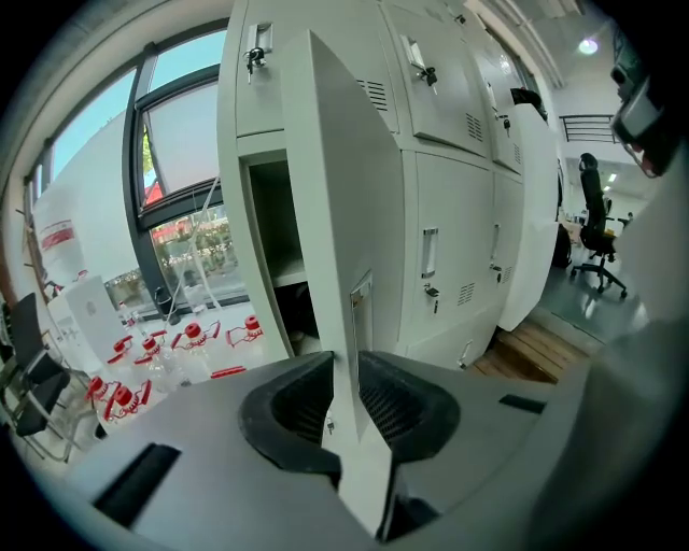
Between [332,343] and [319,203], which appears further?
[332,343]

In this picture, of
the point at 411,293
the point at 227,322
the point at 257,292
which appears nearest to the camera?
the point at 257,292

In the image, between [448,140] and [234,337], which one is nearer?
[448,140]

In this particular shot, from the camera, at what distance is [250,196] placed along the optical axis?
220mm

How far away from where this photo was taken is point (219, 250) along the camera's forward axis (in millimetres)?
945

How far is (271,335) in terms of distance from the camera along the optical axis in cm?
29.4

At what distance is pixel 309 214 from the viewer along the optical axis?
0.09 metres

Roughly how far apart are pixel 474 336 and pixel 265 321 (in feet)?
2.48

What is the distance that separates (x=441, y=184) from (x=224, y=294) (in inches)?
50.33

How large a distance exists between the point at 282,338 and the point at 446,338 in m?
0.50

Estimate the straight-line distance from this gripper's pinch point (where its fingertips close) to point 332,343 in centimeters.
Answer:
1.7

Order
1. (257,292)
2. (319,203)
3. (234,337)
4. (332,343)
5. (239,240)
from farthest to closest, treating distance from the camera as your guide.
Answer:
1. (234,337)
2. (257,292)
3. (239,240)
4. (332,343)
5. (319,203)

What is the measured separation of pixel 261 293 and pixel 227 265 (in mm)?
1018

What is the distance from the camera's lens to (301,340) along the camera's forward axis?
43.7cm

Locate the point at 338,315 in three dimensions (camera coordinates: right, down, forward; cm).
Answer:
(-0.3, 2.7, 10.1)

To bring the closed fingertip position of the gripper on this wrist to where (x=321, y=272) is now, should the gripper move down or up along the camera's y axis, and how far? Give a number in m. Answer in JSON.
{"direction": "up", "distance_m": 0.054}

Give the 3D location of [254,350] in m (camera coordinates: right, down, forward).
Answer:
(-0.306, 0.265, 0.488)

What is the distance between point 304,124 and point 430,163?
30.3cm

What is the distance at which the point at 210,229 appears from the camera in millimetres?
855

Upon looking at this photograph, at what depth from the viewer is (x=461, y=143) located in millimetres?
257

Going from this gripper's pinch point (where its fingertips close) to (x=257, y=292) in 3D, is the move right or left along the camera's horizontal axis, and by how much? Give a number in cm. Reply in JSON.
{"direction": "left", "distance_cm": 15.5}

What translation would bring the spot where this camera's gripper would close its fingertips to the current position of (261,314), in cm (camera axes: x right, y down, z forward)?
(-15.9, 2.3, 16.4)

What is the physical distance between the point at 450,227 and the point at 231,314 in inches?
37.87

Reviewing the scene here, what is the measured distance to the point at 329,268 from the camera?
0.09m

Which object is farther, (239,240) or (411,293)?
(411,293)

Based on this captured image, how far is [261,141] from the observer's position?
18.1 centimetres

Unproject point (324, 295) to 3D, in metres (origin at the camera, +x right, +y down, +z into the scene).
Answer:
(-0.012, 0.014, 0.100)
